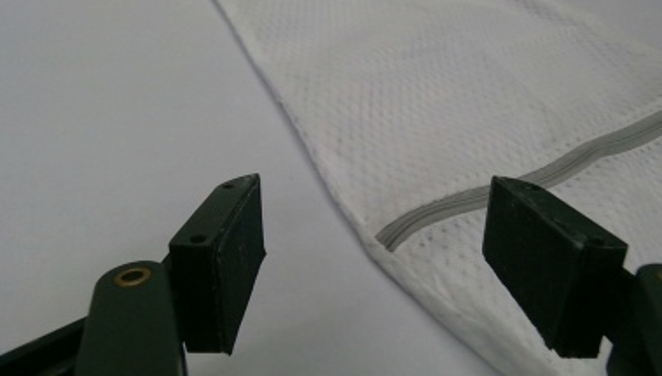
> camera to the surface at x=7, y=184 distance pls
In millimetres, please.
176 millimetres
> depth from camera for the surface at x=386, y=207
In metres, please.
0.182 metres
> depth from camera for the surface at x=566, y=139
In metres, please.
0.226 metres
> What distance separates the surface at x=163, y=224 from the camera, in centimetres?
16.8 centimetres
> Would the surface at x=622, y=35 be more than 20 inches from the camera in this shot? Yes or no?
no
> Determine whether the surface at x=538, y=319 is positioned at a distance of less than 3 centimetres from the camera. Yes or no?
no
